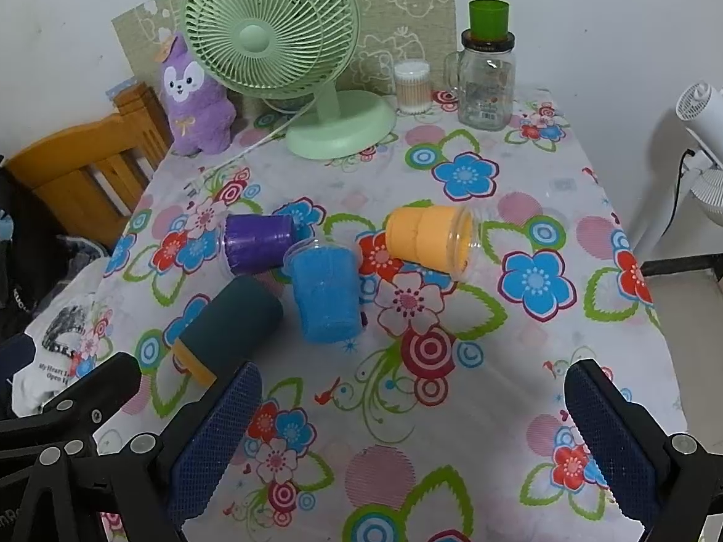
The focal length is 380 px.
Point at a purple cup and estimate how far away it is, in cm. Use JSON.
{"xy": [258, 241], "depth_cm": 36.9}
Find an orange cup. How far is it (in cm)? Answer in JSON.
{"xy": [430, 239], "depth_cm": 34.3}
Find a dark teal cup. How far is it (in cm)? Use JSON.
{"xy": [230, 324], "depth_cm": 31.2}
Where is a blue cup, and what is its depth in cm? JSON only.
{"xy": [326, 294], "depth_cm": 32.0}
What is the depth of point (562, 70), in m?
0.586
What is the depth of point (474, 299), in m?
0.363
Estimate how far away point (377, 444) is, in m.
0.286
